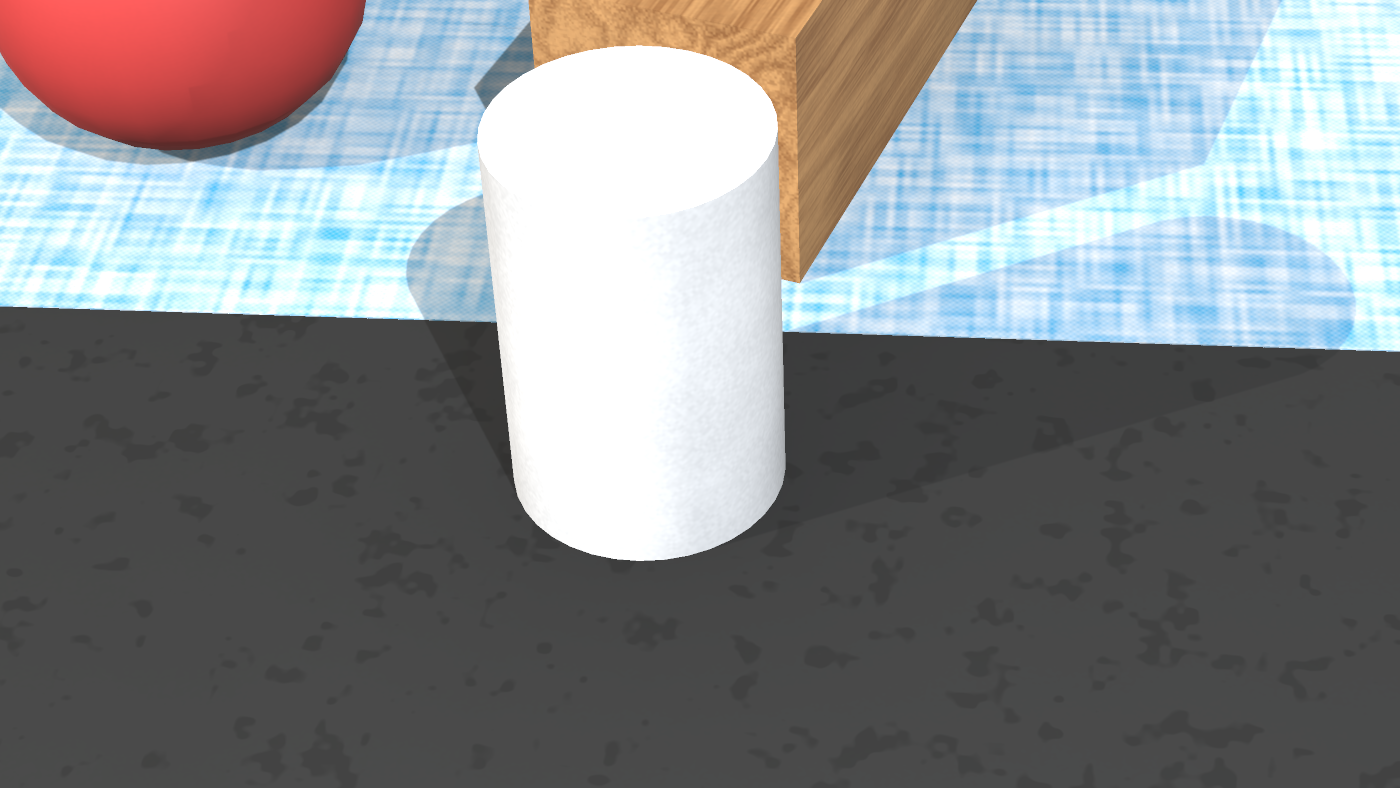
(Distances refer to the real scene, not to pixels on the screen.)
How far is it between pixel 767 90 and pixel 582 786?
11.1 centimetres

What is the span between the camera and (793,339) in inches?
16.09

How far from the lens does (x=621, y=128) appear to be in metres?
0.351

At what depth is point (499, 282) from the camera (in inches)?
14.04

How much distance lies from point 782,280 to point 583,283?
0.080 m

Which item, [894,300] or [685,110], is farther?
[894,300]

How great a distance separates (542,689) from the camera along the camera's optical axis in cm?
35.6

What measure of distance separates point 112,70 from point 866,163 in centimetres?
11.8

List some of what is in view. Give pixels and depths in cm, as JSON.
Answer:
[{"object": "cylinder", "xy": [638, 297], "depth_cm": 34.4}]

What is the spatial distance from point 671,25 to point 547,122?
51 millimetres

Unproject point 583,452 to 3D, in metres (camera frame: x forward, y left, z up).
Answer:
(0.363, 0.015, -0.008)

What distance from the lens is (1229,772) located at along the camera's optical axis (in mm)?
341

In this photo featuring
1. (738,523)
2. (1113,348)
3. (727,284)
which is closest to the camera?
(727,284)

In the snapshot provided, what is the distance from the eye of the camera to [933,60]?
460 mm

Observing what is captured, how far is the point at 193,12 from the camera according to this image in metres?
0.415

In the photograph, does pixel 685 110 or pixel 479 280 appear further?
pixel 479 280

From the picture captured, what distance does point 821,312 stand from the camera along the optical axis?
0.413m

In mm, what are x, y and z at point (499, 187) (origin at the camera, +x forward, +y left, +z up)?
(343, 25, 26)
